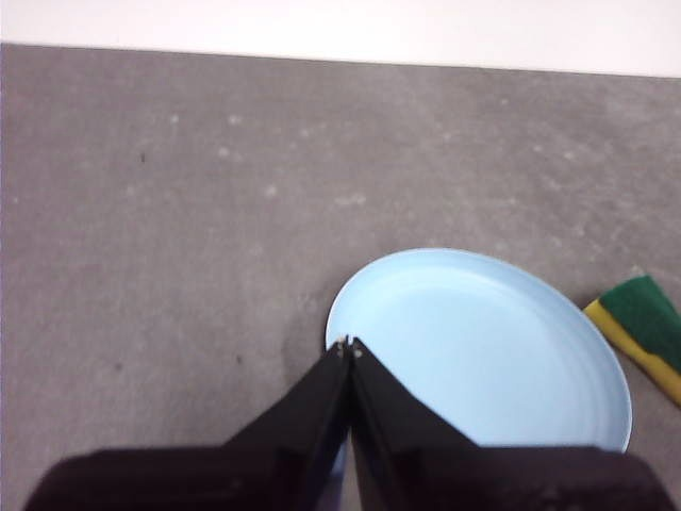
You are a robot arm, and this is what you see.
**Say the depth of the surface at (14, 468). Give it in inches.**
9.7 in

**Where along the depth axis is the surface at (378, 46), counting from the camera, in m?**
0.742 m

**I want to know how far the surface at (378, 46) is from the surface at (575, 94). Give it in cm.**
32.7 cm

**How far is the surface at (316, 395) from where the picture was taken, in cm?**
9.6 cm

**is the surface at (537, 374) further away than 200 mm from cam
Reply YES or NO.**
YES

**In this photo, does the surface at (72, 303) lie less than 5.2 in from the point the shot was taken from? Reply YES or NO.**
NO

